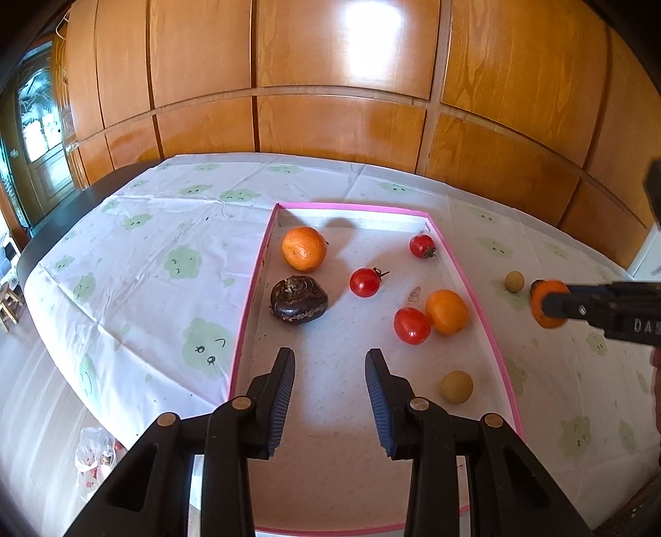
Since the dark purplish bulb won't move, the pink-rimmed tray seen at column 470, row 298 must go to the left in the image to meet it.
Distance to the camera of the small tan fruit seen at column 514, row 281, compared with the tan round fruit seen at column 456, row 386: farther.
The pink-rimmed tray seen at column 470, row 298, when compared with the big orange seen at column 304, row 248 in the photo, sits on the right.
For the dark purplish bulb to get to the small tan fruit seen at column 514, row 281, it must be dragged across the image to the right.
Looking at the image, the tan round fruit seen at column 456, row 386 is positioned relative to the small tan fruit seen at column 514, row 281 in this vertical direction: down.
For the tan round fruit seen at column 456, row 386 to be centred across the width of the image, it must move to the left.
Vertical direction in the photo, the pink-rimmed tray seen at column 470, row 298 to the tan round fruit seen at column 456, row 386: down.
